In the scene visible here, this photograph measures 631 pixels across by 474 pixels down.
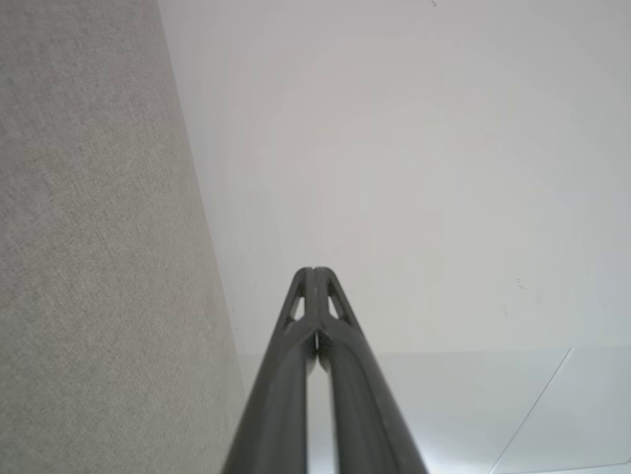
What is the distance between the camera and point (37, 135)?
0.161m

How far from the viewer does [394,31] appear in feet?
1.392

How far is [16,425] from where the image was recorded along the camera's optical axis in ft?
0.491

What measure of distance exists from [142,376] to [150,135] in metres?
0.197

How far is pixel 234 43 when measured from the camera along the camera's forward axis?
44.4cm

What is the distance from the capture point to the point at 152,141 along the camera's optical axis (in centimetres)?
27.7

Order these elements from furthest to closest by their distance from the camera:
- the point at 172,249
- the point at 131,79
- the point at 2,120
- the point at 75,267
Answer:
the point at 172,249 > the point at 131,79 > the point at 75,267 > the point at 2,120

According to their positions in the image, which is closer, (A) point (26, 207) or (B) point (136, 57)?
(A) point (26, 207)

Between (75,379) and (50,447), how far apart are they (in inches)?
1.39

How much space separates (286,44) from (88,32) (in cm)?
30.1

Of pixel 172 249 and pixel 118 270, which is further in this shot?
pixel 172 249

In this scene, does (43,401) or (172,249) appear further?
(172,249)

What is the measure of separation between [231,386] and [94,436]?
1.014 feet

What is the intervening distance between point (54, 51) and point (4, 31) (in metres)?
0.032

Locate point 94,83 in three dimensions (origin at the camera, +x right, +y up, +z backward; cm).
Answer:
(-14.6, 10.1, -20.4)

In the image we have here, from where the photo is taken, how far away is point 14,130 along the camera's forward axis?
14.7cm

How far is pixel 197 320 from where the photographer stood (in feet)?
1.197

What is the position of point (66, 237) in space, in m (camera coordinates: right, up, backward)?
(-0.141, 0.000, -0.179)

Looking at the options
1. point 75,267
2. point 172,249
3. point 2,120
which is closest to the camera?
point 2,120

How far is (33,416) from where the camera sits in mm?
158

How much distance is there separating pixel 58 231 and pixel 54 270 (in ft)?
0.070

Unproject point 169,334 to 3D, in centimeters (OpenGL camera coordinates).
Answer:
(-13.4, -8.8, -29.6)

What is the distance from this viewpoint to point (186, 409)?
0.328 meters
